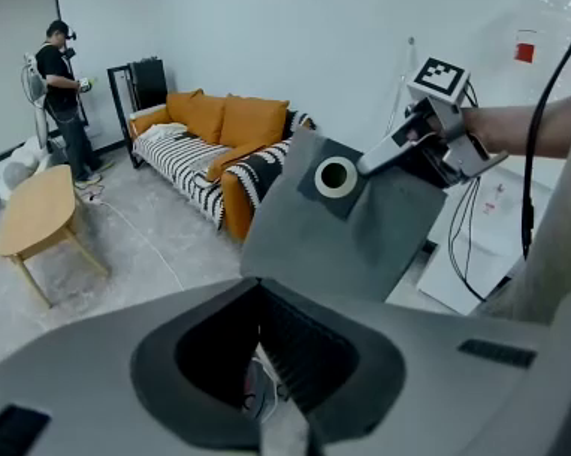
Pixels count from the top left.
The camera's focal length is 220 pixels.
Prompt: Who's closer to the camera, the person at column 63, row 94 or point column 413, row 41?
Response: Point column 413, row 41.

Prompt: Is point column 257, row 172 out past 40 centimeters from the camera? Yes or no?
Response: Yes.

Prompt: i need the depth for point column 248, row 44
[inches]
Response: 47.2 inches.

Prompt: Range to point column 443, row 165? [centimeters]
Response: 25.5 centimeters.

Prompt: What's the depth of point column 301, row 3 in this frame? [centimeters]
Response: 84.4 centimeters.

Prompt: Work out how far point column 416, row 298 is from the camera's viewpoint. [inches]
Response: 44.0 inches.

